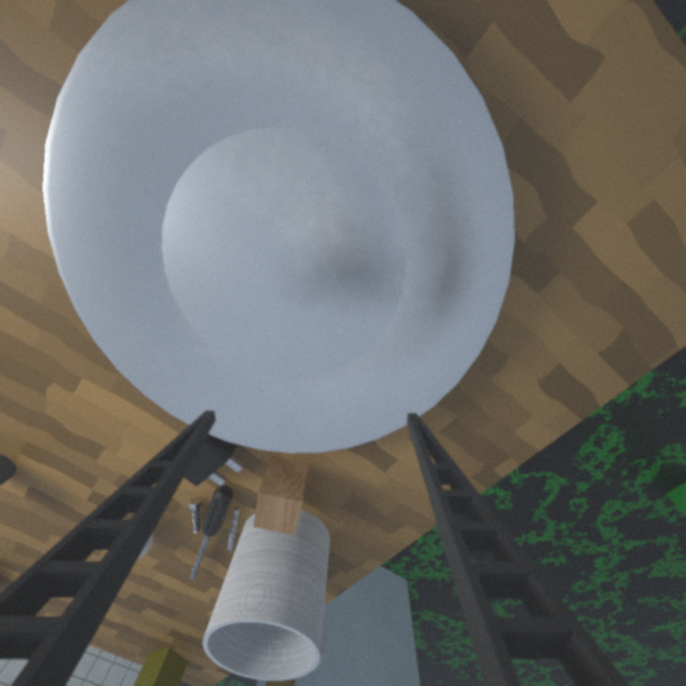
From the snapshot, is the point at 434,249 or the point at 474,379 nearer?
the point at 434,249

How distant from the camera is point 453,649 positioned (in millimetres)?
1991

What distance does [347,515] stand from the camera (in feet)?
0.888

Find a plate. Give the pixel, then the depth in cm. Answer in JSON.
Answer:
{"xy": [279, 213], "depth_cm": 17.1}

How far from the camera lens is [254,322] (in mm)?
198

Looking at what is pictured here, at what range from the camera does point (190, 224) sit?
0.176m

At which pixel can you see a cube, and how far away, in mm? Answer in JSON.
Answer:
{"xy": [162, 669], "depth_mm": 364}

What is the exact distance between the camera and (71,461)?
0.261m

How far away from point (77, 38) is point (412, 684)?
2.047 meters

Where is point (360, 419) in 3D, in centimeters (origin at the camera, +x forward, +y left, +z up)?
(21.1, -1.2, -5.3)

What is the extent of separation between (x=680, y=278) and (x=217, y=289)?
0.904 feet

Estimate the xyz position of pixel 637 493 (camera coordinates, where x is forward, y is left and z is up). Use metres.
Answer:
(1.387, -1.339, -0.682)

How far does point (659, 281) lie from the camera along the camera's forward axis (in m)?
0.179

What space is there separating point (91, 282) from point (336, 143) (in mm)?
161

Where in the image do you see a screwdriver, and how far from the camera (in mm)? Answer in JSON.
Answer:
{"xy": [213, 521], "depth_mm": 260}

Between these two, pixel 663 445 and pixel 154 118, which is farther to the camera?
pixel 663 445

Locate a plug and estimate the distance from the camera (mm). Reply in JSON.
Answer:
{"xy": [212, 461], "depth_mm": 223}

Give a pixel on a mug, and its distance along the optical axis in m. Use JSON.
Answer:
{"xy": [273, 595], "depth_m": 0.208}

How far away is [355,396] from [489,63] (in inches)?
7.49

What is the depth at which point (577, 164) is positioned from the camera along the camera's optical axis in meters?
0.158

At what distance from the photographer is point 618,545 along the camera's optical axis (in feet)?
5.020

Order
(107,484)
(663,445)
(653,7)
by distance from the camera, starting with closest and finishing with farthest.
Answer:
1. (653,7)
2. (107,484)
3. (663,445)

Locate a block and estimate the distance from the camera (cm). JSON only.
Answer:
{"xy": [281, 495], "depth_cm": 21.7}
